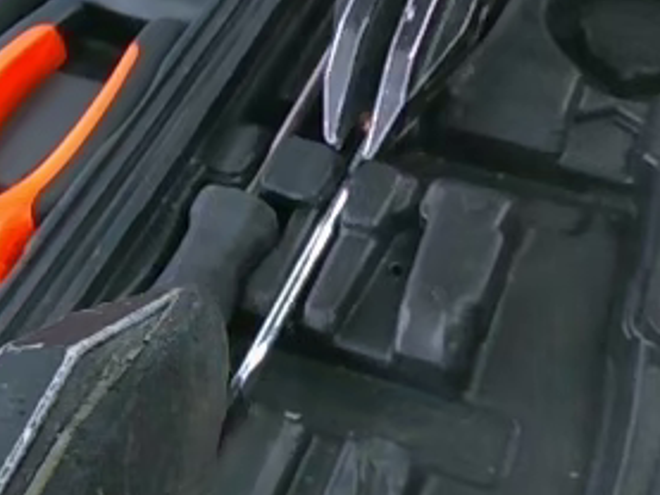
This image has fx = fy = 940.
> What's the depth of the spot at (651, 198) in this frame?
Close to 8.7 inches.
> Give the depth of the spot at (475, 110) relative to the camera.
The depth is 9.7 inches.
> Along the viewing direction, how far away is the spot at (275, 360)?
Maybe 8.7 inches.
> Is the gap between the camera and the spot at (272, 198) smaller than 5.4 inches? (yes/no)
No.
